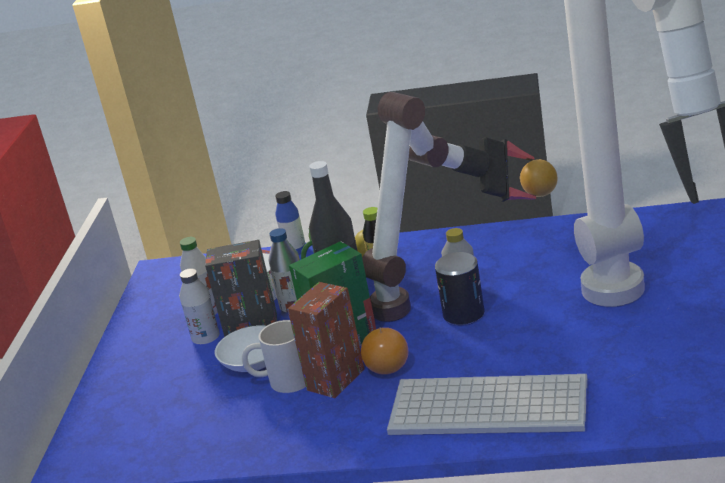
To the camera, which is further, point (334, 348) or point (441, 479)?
point (441, 479)

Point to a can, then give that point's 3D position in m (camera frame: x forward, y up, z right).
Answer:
(460, 288), at (2.077, -0.081, 0.167)

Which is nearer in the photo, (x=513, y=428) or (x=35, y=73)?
(x=513, y=428)

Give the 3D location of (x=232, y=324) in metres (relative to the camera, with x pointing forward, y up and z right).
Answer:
(2.190, -0.149, -0.233)

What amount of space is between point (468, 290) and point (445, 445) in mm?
336

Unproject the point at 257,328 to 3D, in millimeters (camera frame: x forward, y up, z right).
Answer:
(2165, -155, -186)

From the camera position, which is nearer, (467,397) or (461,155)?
(467,397)

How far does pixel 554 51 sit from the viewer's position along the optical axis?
17.153 feet

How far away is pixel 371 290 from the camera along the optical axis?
7.458 ft

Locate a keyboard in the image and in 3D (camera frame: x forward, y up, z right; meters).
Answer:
[490, 404], at (1.880, -0.253, 0.198)

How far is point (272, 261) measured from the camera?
2185mm

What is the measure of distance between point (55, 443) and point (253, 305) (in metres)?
0.41

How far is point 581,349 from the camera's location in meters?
2.00

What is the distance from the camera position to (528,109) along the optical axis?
3651 mm

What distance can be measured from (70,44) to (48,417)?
186.65 inches

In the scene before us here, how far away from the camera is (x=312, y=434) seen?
192.0cm

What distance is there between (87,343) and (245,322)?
33.2 centimetres

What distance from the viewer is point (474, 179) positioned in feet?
12.41

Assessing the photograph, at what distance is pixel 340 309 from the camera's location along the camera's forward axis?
77.39 inches
